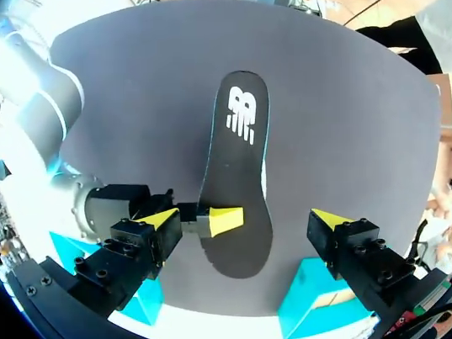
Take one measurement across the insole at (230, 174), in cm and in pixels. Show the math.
True size: about 6.0 cm
Edge pixels: (204, 175), (261, 174)
Apparent size = sqrt((261 - 204)^2 + (175 - 174)^2) = 57 px
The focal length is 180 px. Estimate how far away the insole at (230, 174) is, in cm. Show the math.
Distance = focal length * true size / apparent size = 180 * 6.0 / 57 = 18.9 cm
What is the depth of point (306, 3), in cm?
72.7
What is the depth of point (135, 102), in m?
0.346
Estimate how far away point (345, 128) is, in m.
0.372
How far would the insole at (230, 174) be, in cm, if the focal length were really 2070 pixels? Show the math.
Distance = focal length * true size / apparent size = 2070 * 6.0 / 57 = 217.9 cm
